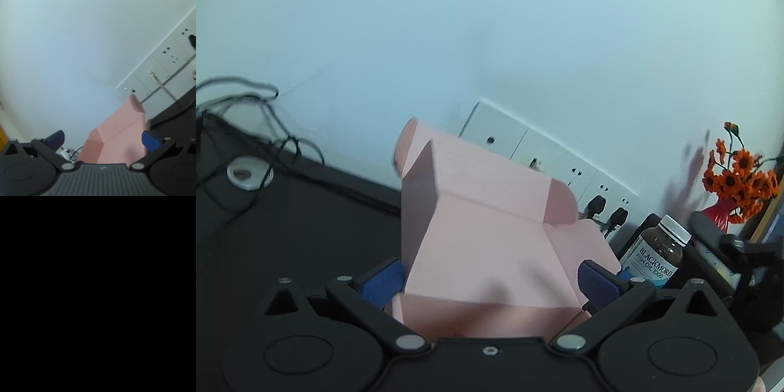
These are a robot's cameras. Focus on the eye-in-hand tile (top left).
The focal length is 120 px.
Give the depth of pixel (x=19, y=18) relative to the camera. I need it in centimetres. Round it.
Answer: around 48 cm
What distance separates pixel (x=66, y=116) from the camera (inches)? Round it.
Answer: around 25 in
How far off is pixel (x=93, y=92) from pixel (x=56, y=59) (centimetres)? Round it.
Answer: around 22 cm
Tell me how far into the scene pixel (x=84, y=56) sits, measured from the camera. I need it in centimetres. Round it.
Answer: around 42 cm
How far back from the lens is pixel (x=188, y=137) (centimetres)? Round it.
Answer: around 17 cm
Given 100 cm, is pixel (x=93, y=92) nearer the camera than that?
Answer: yep
